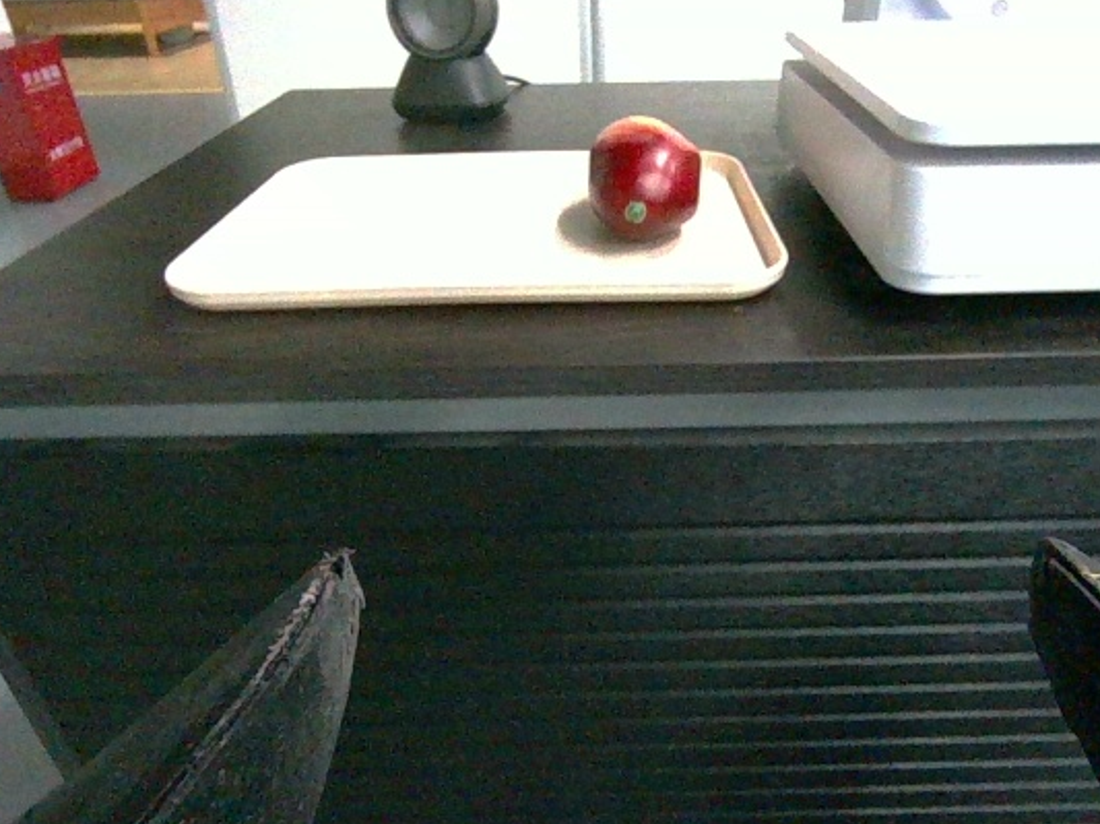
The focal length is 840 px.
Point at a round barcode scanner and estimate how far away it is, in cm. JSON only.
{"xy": [448, 29], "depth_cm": 68.9}
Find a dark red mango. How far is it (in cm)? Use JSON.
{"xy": [642, 182], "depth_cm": 42.2}
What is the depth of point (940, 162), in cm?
33.1
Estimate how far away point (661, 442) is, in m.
0.355
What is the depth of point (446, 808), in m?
0.453
